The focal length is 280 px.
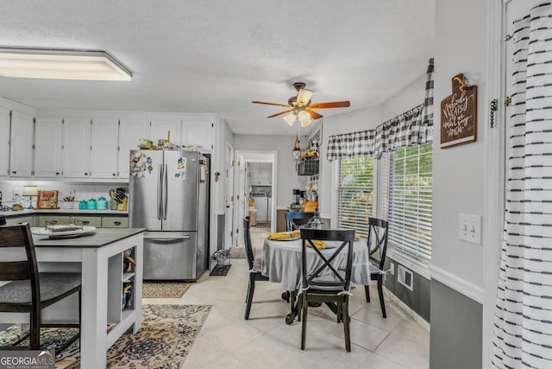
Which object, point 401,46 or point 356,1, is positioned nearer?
point 356,1

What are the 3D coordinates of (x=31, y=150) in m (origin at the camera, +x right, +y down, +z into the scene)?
(-3.68, -0.51, 4.14)

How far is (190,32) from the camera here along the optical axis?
2055 millimetres

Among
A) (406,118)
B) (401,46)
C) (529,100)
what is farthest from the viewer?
(406,118)

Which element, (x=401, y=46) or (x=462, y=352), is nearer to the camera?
(x=462, y=352)

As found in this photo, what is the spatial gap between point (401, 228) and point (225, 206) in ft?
10.4

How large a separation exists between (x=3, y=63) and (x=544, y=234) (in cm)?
379

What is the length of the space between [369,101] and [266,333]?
298 cm

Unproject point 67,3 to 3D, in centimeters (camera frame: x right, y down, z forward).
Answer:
(-133, -115, 176)

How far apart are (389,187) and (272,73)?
2.03 metres

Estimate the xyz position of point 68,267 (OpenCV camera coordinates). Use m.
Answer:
(-1.61, 0.64, 2.14)

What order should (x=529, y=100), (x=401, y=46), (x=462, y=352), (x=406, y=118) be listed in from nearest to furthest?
(x=529, y=100)
(x=462, y=352)
(x=401, y=46)
(x=406, y=118)

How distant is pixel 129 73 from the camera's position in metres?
2.76

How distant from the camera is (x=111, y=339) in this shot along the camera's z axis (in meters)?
2.02

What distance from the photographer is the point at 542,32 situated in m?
0.71

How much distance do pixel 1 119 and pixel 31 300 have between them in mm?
3497

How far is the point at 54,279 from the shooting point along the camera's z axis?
6.24 ft

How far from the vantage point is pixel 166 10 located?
181cm

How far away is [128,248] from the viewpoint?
2248mm

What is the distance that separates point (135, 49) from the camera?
2.33 m

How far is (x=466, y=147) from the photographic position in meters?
1.15

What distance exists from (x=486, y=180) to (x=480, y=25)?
1.99 ft
